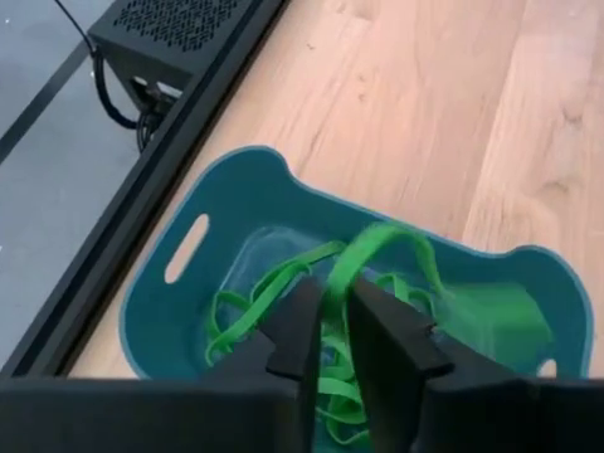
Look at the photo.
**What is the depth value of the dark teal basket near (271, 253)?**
208 millimeters

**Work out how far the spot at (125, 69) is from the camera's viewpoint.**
737 millimeters

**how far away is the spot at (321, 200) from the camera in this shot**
185 millimeters

